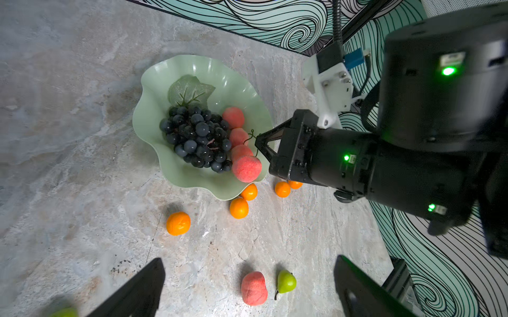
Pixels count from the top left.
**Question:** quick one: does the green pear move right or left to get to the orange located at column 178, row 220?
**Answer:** left

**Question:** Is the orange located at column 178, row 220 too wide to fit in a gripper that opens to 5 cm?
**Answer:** no

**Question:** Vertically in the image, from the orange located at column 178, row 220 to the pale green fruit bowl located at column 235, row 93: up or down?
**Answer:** up

